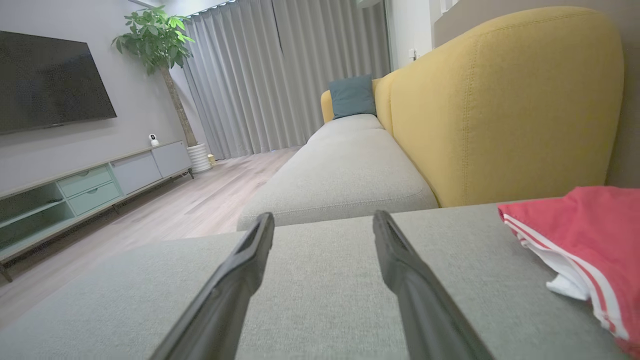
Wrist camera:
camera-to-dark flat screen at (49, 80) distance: 1.92 m
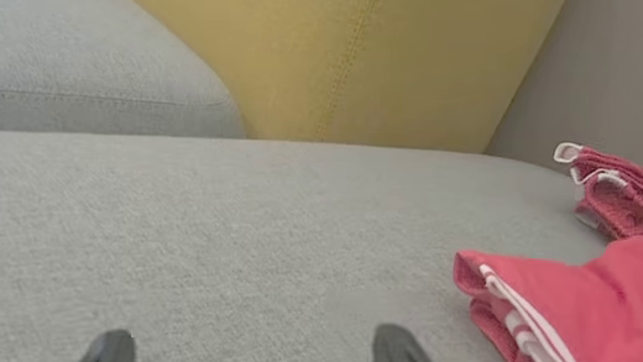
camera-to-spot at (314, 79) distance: 0.65 m
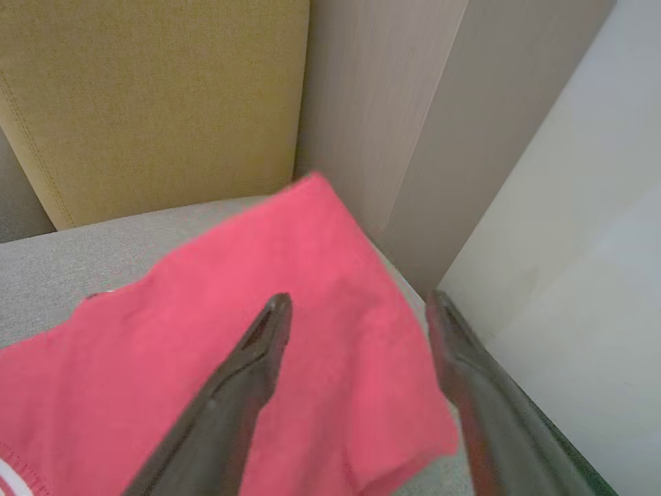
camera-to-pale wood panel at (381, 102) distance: 0.35 m
